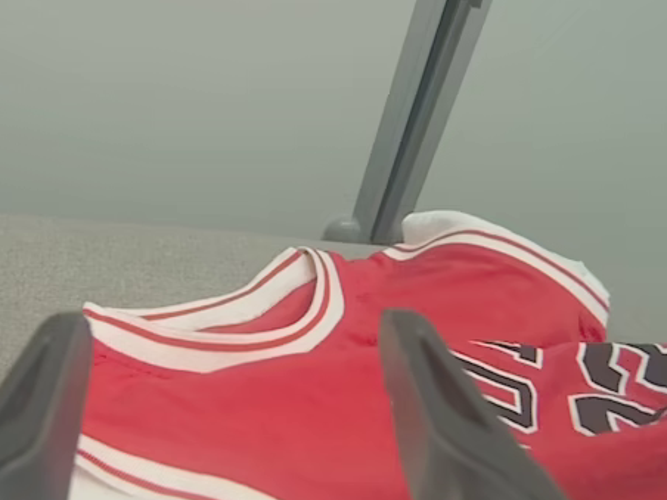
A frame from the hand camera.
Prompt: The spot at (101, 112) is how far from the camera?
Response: It's about 24.8 in away.

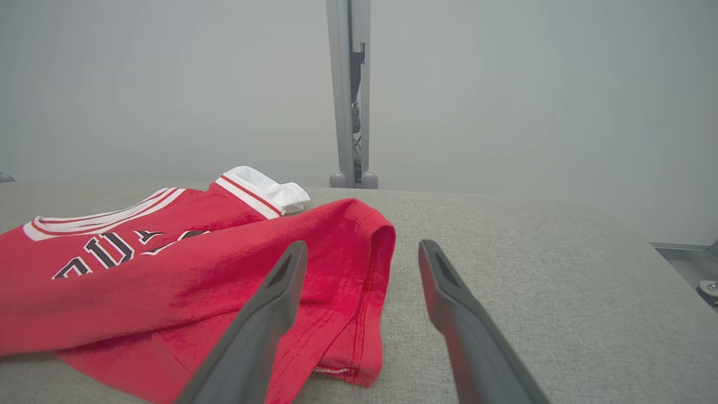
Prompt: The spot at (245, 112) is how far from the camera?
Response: It's about 23.2 in away.

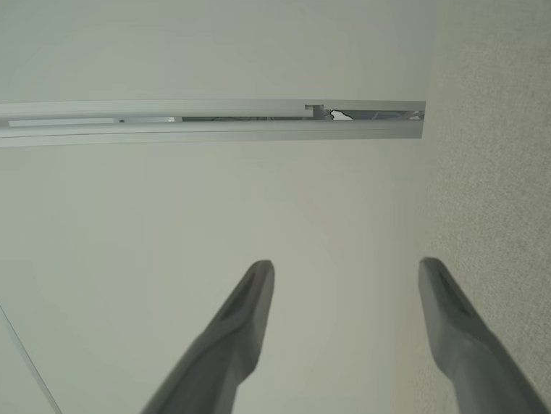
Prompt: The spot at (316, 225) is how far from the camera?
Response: It's about 27.7 in away.

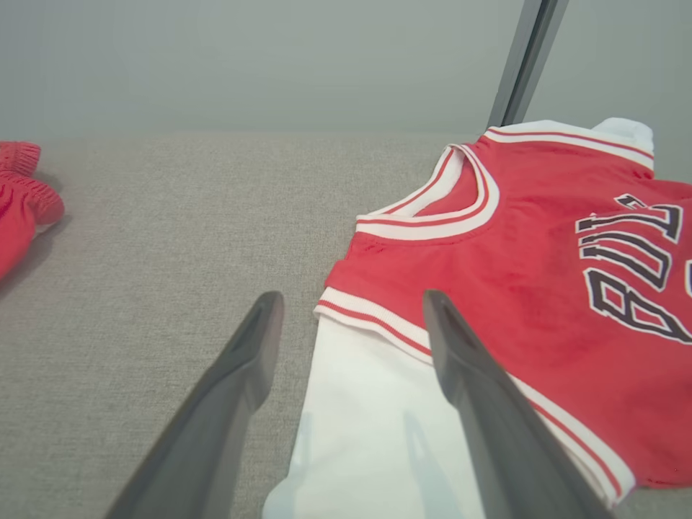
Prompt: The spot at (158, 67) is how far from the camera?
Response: It's about 22.1 in away.

